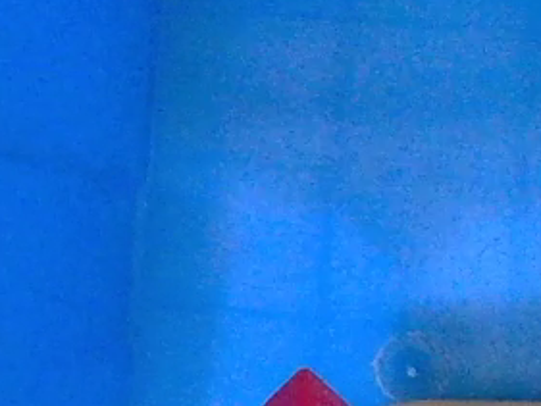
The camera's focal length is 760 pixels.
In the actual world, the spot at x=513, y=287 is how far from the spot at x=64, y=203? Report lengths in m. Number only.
0.095
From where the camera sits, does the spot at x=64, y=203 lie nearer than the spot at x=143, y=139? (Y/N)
Y
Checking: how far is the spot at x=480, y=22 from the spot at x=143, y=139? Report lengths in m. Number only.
0.077
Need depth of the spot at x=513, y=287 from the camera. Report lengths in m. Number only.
0.161
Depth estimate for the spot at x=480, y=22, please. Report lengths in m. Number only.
0.164
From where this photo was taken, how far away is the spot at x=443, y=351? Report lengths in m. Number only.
0.162
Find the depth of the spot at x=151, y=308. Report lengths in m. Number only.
0.169
